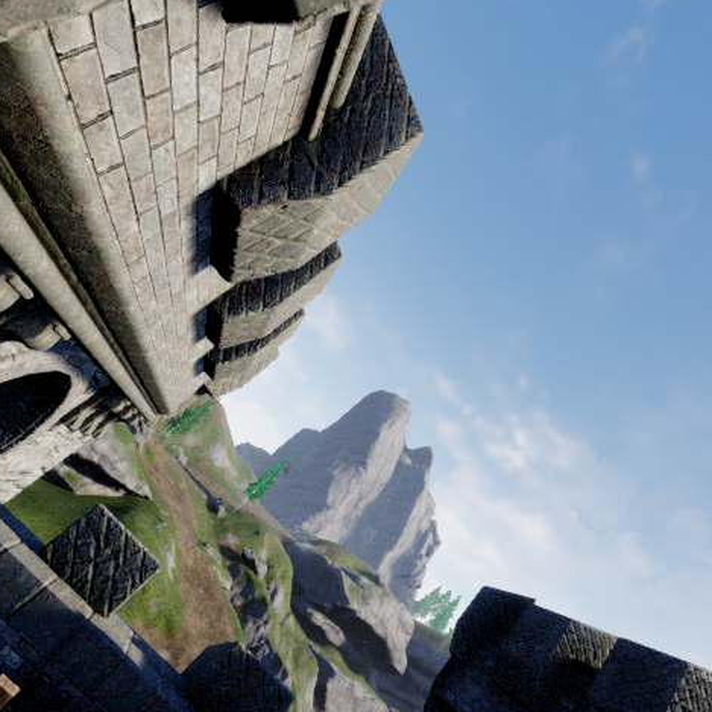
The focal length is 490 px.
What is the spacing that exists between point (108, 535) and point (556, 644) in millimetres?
8260

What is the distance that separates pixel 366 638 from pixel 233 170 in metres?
86.2

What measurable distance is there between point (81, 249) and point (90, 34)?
4.79 feet

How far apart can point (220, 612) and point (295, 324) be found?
44.9m

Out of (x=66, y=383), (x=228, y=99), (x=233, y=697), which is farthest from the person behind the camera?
(x=233, y=697)

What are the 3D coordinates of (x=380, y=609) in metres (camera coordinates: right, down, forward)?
(4.24, 41.25, 76.18)

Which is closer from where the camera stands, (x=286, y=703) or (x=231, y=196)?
(x=231, y=196)

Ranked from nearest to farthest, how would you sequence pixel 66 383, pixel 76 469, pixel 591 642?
1. pixel 66 383
2. pixel 591 642
3. pixel 76 469

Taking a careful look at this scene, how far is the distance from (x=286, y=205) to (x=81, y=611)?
6.36 meters

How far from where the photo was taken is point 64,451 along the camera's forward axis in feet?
30.5

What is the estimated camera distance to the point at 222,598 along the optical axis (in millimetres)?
47258

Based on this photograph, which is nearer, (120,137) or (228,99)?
(120,137)

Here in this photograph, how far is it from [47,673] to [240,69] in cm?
734

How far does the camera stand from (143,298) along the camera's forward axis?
4.37m

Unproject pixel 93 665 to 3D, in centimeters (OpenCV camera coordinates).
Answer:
(-340, 408, 647)

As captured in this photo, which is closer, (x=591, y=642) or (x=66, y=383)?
(x=66, y=383)

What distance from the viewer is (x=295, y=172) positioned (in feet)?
12.3

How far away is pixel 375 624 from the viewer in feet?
245

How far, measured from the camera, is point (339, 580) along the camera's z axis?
244 ft

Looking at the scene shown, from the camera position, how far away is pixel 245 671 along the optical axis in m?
7.47

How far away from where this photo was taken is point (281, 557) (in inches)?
2829

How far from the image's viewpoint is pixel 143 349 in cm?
543

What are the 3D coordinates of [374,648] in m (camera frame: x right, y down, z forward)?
(3.26, 47.93, 76.36)
